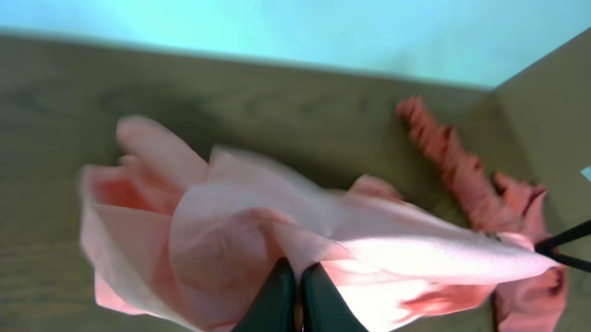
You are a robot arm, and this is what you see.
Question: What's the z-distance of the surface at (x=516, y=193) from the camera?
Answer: 67.9 centimeters

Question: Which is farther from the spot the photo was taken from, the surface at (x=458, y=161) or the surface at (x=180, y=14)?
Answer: The surface at (x=458, y=161)

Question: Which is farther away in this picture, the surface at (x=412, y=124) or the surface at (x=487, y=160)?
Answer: The surface at (x=487, y=160)

